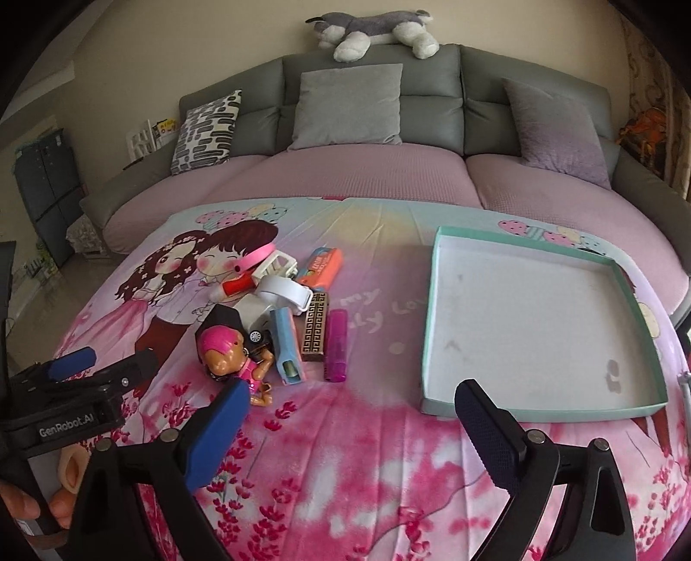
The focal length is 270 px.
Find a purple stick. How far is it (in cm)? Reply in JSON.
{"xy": [336, 345], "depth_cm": 24.3}
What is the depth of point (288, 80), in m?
0.89
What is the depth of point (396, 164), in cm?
60.9
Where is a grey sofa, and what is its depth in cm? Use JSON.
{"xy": [429, 115], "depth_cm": 76.7}
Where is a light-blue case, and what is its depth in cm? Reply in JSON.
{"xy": [286, 345], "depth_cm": 21.1}
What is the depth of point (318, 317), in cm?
26.3
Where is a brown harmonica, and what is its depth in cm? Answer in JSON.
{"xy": [315, 331], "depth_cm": 25.1}
